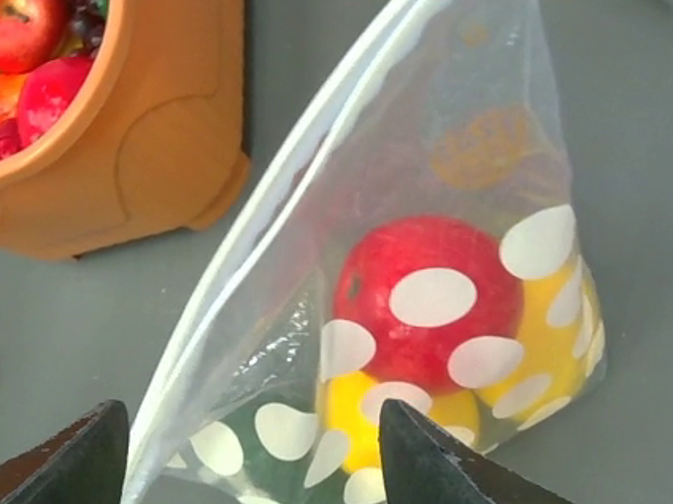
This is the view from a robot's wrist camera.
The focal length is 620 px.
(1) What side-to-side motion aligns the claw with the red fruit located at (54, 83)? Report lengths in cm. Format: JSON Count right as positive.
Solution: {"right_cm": -11.7}
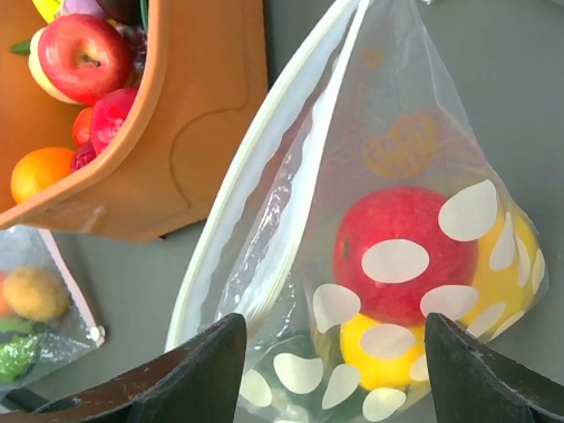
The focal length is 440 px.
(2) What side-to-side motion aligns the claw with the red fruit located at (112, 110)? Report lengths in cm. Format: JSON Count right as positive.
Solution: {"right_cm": -17.0}
